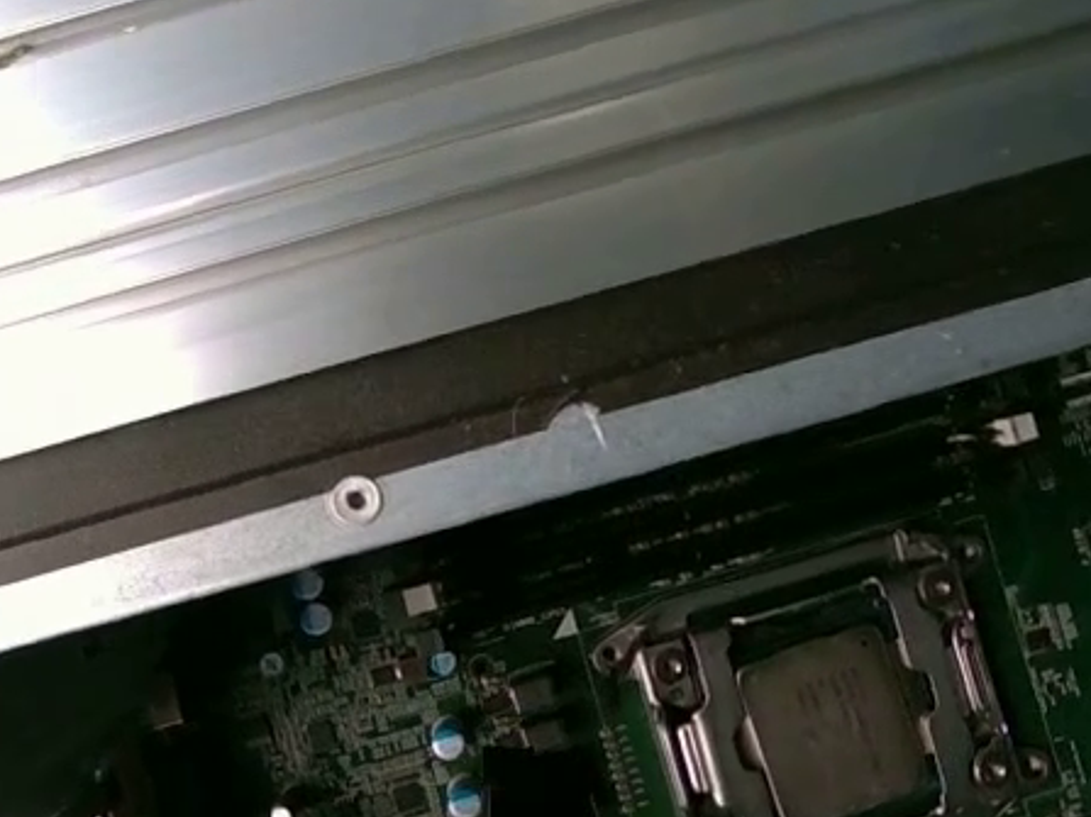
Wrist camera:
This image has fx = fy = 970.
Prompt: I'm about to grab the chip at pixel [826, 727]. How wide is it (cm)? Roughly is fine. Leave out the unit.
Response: 4

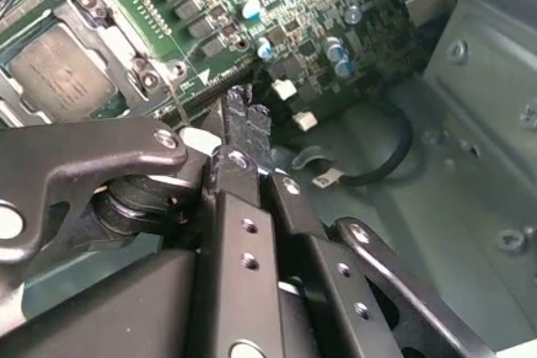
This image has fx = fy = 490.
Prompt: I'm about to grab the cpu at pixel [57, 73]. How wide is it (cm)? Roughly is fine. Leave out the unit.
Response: 4

